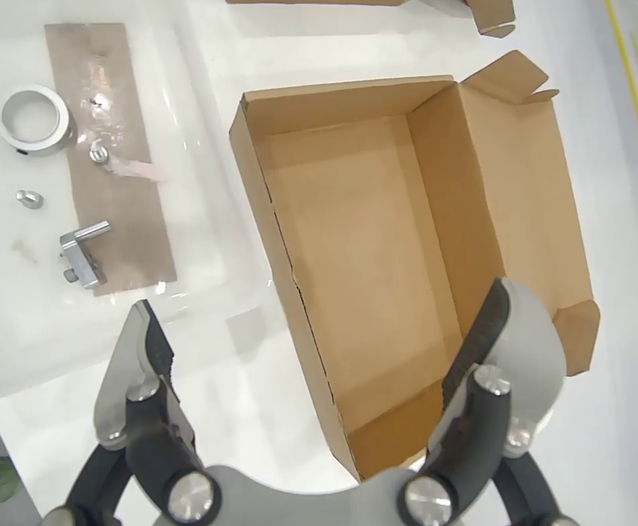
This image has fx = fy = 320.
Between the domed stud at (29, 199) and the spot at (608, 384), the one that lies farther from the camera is the spot at (608, 384).
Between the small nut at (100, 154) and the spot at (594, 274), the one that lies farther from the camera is the spot at (594, 274).
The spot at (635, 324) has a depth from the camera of 202.3 centimeters.
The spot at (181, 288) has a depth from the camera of 26.5 centimeters.
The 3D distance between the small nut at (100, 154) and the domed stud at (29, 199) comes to 5.9 centimeters.
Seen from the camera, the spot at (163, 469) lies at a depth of 6.3 centimeters.
